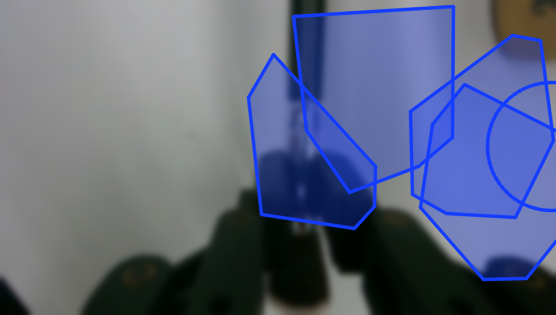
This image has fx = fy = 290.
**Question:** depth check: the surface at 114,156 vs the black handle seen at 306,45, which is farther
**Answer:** The surface at 114,156 lies farther out.

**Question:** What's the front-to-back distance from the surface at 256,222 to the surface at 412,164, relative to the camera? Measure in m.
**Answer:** The surface at 412,164 sits 0.102 metres further back.

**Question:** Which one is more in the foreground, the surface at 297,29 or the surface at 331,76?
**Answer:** Closer: the surface at 297,29

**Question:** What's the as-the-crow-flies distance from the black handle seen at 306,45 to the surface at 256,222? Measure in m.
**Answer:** Roughly 0.054 metres.

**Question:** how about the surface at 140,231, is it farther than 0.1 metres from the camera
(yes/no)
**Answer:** Yes

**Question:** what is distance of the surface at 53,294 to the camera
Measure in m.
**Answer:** I'd estimate 0.158 metres.

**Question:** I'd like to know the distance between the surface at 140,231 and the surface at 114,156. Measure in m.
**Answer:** I'd say 0.043 metres.

